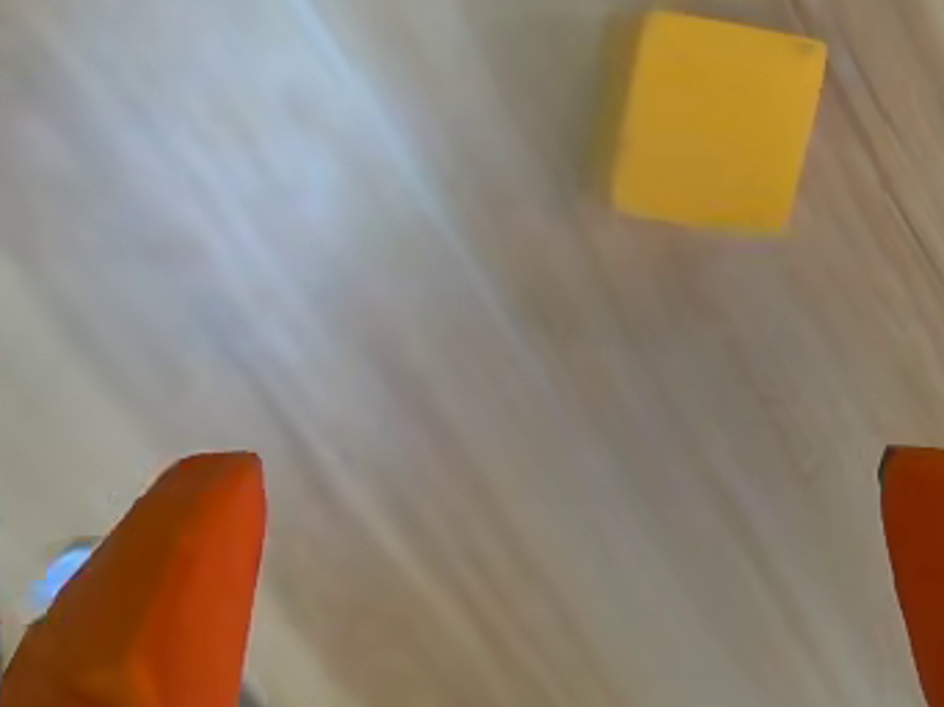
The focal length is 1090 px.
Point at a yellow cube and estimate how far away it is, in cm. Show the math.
Pixel: (713, 120)
Edges: (687, 228), (723, 21)
Size in pixels = sqrt((723 - 687)**2 + (228 - 21)**2) = 210 px
Physical size ~ 4.2 cm
Depth = focal length * physical size / size in pixels = 1090 * 4.2 / 210 = 21.8 cm
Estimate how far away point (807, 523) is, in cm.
29.3
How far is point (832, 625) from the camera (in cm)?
30.2
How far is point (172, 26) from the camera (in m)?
0.247
